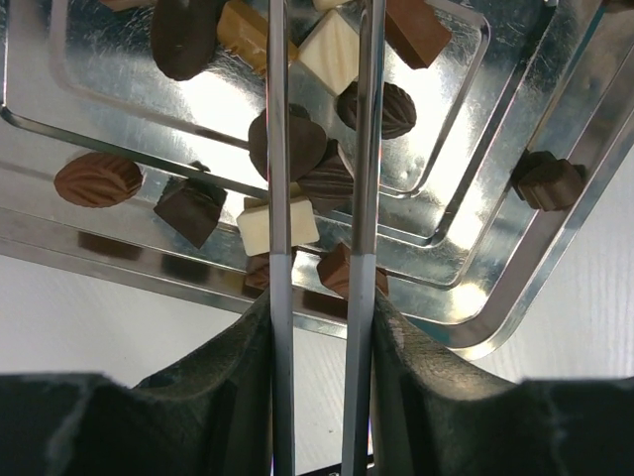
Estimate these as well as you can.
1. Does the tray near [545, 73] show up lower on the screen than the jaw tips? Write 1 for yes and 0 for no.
0.
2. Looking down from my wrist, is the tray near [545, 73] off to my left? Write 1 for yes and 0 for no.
0
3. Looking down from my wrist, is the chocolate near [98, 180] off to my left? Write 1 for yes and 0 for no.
1
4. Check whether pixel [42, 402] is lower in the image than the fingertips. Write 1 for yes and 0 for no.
1.
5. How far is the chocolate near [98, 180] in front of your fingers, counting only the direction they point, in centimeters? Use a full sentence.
The approach depth from the fingertips to the chocolate near [98, 180] is about 6.1 centimeters.
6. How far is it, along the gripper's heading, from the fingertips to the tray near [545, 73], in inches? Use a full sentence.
The forward distance from the fingertips along the gripper's axis to the tray near [545, 73] is 4.1 inches.
